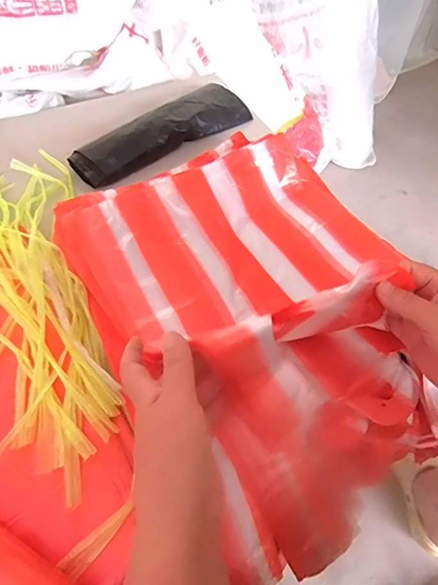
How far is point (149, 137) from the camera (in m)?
0.69
